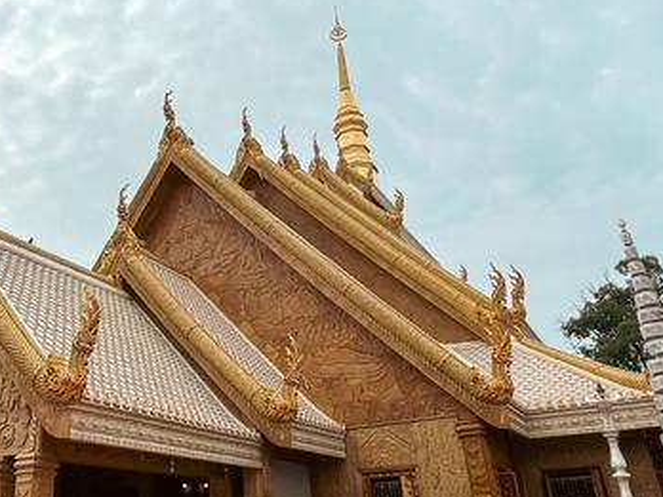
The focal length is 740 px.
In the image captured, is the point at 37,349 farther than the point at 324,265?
No

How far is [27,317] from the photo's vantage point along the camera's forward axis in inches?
449

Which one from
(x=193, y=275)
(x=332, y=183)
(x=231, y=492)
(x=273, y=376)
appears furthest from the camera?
(x=332, y=183)

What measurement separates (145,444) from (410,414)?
18.8ft

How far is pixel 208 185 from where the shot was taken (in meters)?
18.8

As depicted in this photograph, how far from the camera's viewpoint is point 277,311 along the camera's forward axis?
1701 cm

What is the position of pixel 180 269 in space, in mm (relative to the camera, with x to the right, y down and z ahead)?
(-4045, 562, 19053)

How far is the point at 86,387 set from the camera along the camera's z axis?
1025cm

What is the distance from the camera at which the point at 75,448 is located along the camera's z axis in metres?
10.6

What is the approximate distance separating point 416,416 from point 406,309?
395 centimetres

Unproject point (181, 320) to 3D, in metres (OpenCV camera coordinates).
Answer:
(-3.03, 1.45, 14.49)

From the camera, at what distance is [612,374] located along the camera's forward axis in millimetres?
17047

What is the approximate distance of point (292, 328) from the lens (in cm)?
1663

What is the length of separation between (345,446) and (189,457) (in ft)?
13.2

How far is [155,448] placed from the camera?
1080 cm

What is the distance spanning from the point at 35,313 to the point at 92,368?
147cm

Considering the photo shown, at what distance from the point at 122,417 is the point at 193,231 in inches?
360

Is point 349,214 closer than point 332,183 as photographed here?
Yes

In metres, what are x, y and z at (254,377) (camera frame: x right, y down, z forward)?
(-1.54, 2.46, 14.10)

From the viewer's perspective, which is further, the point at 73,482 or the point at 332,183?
the point at 332,183

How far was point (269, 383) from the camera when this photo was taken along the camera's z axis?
50.3ft

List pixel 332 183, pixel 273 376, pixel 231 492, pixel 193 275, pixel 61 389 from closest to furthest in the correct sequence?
pixel 61 389, pixel 231 492, pixel 273 376, pixel 193 275, pixel 332 183

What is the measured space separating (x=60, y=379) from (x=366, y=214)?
1464 centimetres
